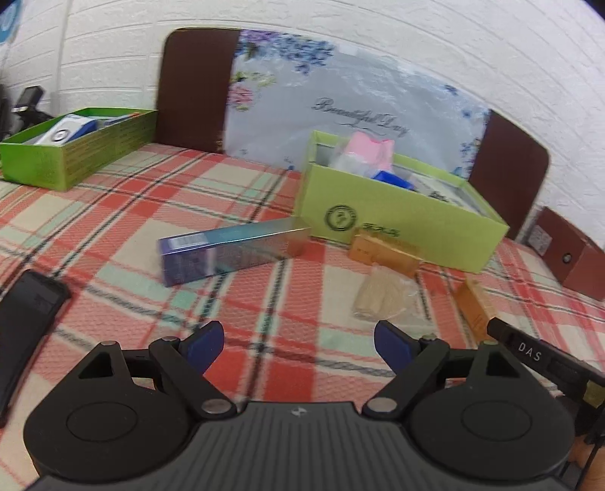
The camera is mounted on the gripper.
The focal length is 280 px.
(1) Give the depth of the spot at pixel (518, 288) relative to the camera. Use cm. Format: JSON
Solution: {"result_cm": 34.6}
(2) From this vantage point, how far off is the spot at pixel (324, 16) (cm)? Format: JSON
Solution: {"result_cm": 35.6}
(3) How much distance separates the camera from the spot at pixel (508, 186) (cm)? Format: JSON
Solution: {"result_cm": 45.7}
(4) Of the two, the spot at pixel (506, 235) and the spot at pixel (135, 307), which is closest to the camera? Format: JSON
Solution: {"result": "spot at pixel (135, 307)"}
